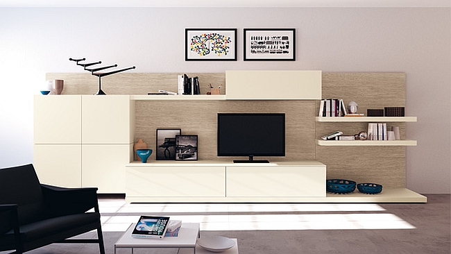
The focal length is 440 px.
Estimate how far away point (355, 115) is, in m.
5.645
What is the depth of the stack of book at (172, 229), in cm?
306.3
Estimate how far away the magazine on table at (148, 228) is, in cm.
301.2
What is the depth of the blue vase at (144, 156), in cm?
557.0
